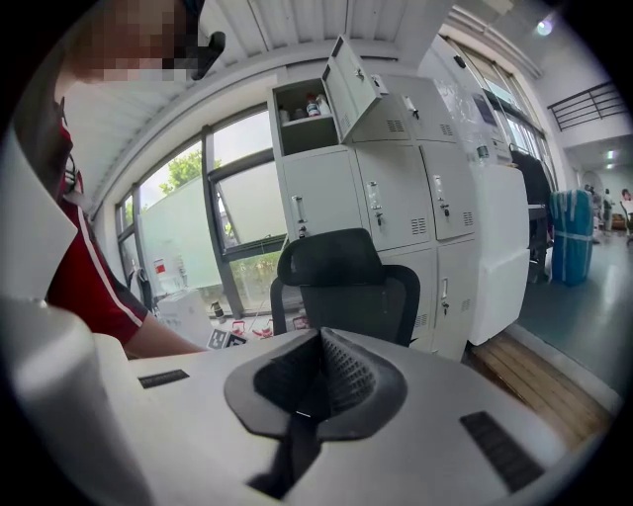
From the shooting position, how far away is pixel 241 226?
1.437 meters

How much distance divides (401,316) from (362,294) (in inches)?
5.31

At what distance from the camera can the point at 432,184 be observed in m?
0.518

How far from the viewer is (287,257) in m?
0.522

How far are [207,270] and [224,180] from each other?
99.6 cm

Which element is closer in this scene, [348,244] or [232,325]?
[348,244]

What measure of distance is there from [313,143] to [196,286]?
1.901 m

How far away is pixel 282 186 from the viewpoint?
56.3 cm

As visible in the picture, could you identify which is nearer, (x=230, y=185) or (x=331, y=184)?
(x=331, y=184)

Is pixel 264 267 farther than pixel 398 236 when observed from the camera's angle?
Yes

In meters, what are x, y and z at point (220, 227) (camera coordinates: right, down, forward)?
(-1.007, -0.291, 1.362)

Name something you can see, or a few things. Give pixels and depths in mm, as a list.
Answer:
- chair (346, 293): 480 mm

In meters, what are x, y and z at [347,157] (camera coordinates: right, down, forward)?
(0.115, -0.392, 0.528)

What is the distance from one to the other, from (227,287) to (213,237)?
20.90 inches

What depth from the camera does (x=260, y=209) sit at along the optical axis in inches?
54.96

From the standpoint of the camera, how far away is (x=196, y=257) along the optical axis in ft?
4.701

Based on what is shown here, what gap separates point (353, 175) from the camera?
53.8 centimetres

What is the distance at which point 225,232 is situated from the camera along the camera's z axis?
143.1 cm
